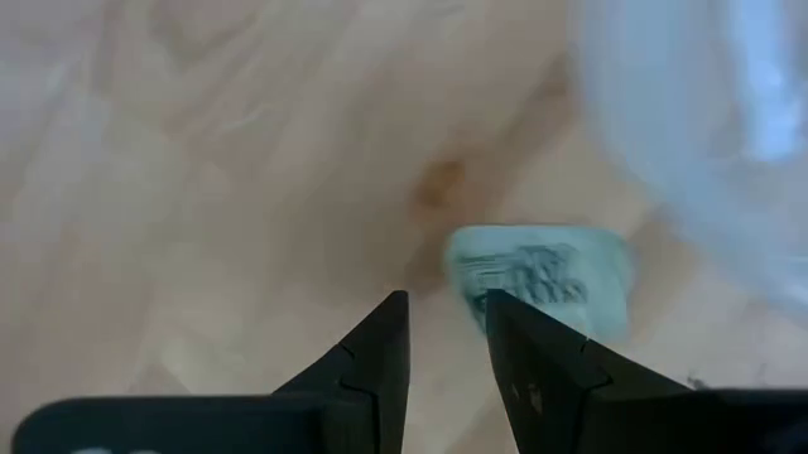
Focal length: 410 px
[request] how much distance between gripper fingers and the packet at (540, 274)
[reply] 2.6 cm
